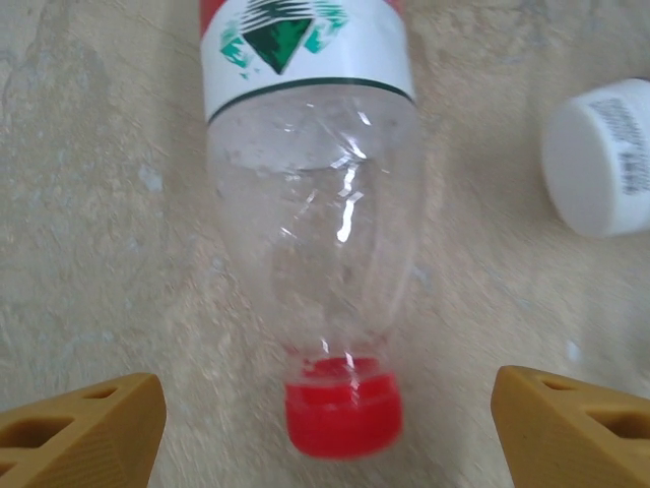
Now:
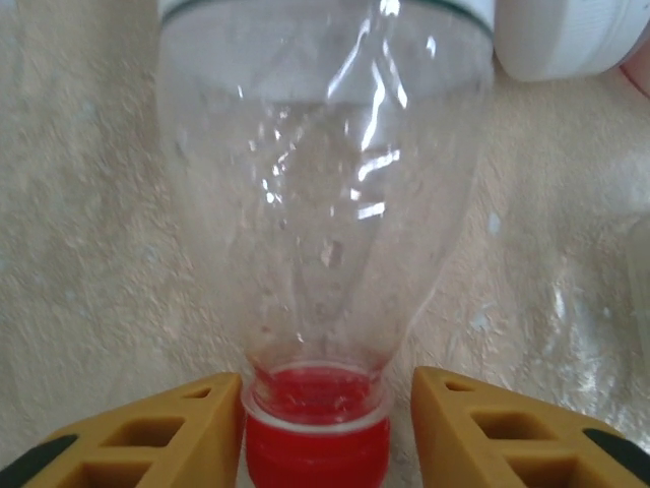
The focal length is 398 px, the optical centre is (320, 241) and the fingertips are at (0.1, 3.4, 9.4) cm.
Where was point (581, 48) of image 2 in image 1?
[635, 214]
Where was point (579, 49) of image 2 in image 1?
[633, 215]
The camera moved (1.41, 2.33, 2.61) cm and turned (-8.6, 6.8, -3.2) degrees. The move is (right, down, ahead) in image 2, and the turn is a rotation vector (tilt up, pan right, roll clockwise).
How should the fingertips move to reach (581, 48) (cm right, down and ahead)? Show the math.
Same point in image 1: (635, 214)
Lens distortion: small
Without the rotation = (635, 214) rotated by (8.6, -6.8, 3.2) degrees = (572, 173)
Disparity in y = 173 - 48 = 125 px
Pixels from centre = 173 - 241 = -68 px
Depth = (focal length * move down - pixels from centre * move ahead) / disparity = (398 * 2.33 - (-68) * 2.61) / 125 = (927.34 - (-177.48)) / 125 = 1104.82 / 125 = 8.8 cm
Right of the camera = (x - centre x) * depth / focal length = (581 - 320) * 8.8 / 398 = 5.8 cm
Down from the camera = (y - centre y) * depth / focal length = (48 - 241) * 8.8 / 398 = -4.3 cm
From the fingertips = (right, down, depth) - fingertips = (5.8, -4.3, 8.8) - (0.1, 3.4, 9.4) = (5.7, -7.7, -0.6) cm
Between the fingers? no
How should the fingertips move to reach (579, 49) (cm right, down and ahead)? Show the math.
Same point in image 1: (633, 215)
Lens distortion: small
Without the rotation = (633, 215) rotated by (8.6, -6.8, 3.2) degrees = (570, 174)
Disparity in y = 174 - 49 = 125 px
Pixels from centre = 174 - 241 = -67 px
Depth = (focal length * move down - pixels from centre * move ahead) / disparity = (398 * 2.33 - (-67) * 2.61) / 125 = (927.34 - (-174.87)) / 125 = 1102.21 / 125 = 8.8 cm
Right of the camera = (x - centre x) * depth / focal length = (579 - 320) * 8.8 / 398 = 5.7 cm
Down from the camera = (y - centre y) * depth / focal length = (49 - 241) * 8.8 / 398 = -4.2 cm
From the fingertips = (right, down, depth) - fingertips = (5.7, -4.2, 8.8) - (0.1, 3.4, 9.4) = (5.6, -7.6, -0.6) cm
Between the fingers? no
